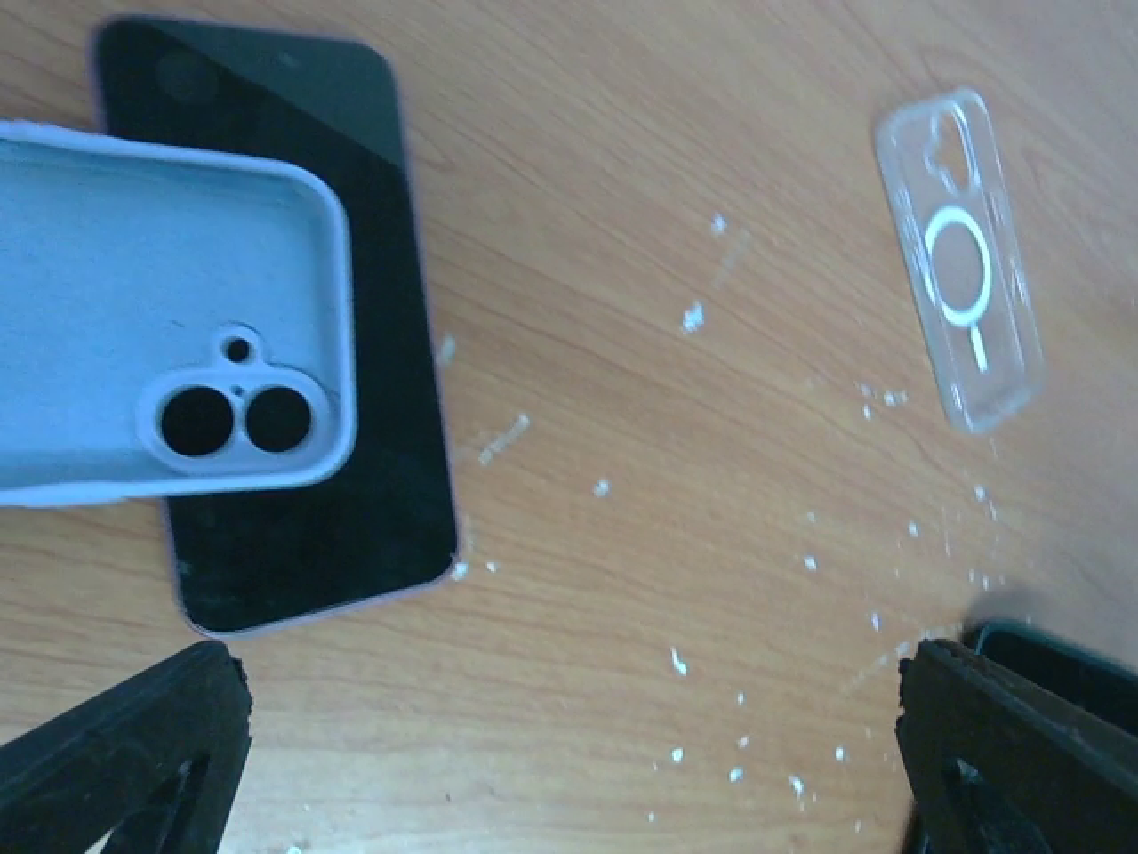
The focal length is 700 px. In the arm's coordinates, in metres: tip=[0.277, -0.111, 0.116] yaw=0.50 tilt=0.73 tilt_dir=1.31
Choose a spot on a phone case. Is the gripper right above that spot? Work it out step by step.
Phone case: at (180, 363)
Spot straight below the gripper: (368, 588)
Gap right in the image ≈ -0.045 m
Gap up in the image ≈ 0.054 m
Image right, in the arm's axes = (cos(yaw), sin(yaw)) = (cos(0.50), sin(0.50)) = (0.878, 0.479)
Image up, in the arm's axes = (-sin(yaw), cos(yaw)) = (-0.479, 0.878)
Move = gap right × image right + gap up × image up = -0.045 × (0.878, 0.479) + 0.054 × (-0.479, 0.878) = (-0.065, 0.026) m
Goal = tip + move = (0.277, -0.111) + (-0.065, 0.026) = (0.212, -0.085) m
Length of the move = √((-0.065)² + 0.026²) = 0.070 m
Lined up (within 0.02 m)? 0.070 ≥ 0.02, so no
